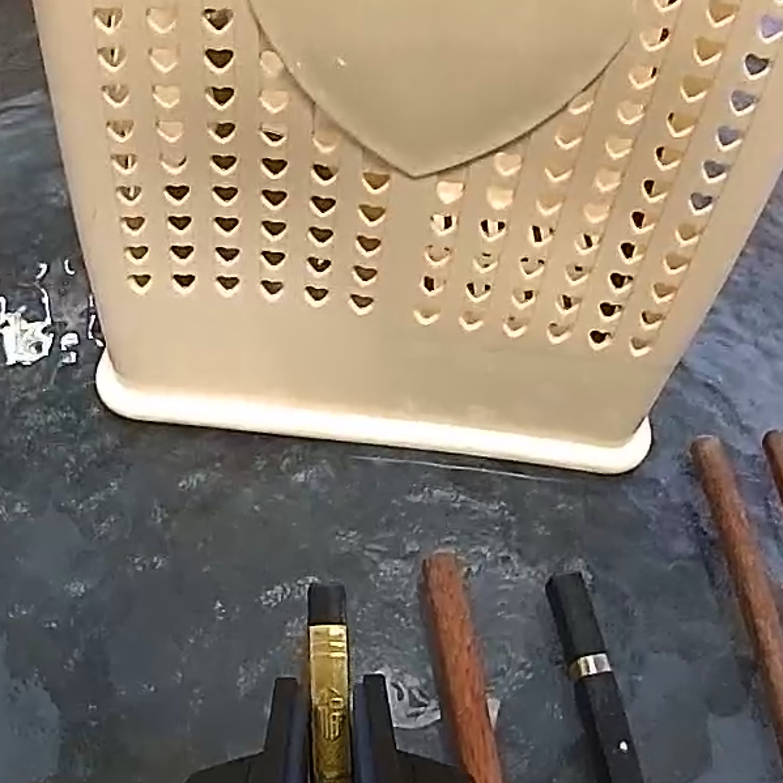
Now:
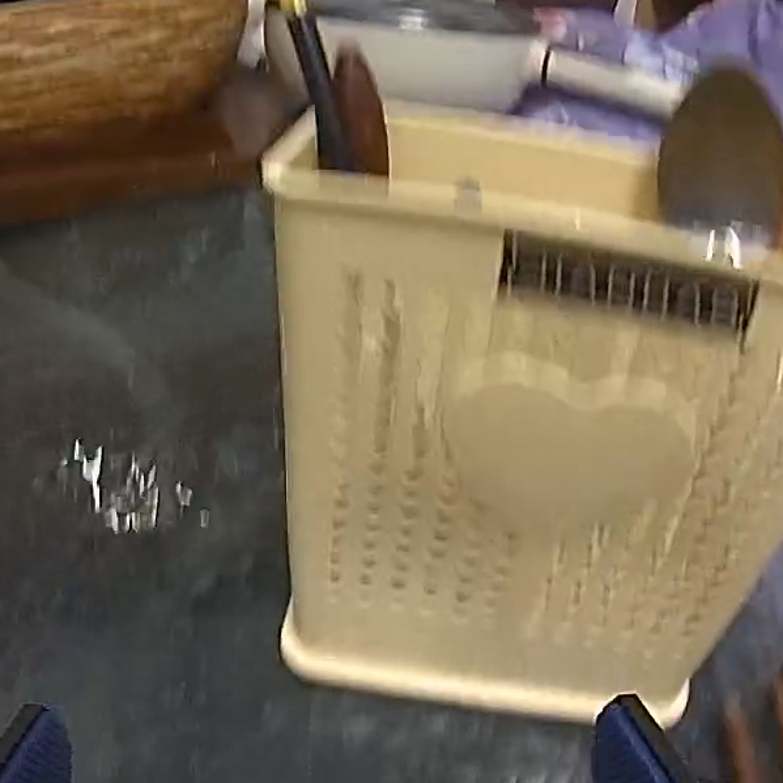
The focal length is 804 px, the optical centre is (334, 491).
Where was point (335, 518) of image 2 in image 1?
[123, 175]
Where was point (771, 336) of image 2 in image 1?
out of view
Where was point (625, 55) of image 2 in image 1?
out of view
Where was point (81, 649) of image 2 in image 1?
out of view
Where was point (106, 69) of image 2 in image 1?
out of view
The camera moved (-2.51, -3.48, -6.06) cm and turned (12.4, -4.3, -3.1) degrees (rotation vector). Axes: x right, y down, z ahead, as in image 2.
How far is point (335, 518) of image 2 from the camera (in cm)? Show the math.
Match in image 1: (123, 175)
Lens distortion: too large to triangulate
Depth ≈ 20.4 cm
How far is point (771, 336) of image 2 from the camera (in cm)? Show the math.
Match in image 1: out of view, so can't triangulate
Depth ≈ 14.5 cm
